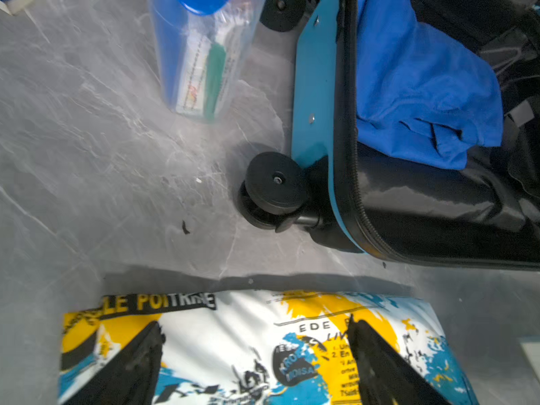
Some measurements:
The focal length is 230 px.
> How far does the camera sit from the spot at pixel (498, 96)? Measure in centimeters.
30 centimeters.
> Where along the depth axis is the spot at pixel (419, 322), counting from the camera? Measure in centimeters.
21 centimeters.
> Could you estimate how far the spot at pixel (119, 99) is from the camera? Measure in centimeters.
21 centimeters.
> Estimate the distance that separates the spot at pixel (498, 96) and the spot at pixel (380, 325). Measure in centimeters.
32 centimeters.
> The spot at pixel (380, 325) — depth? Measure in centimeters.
21 centimeters.
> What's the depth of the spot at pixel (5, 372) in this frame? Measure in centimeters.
15 centimeters.
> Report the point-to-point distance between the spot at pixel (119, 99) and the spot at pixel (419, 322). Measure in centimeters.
34 centimeters.
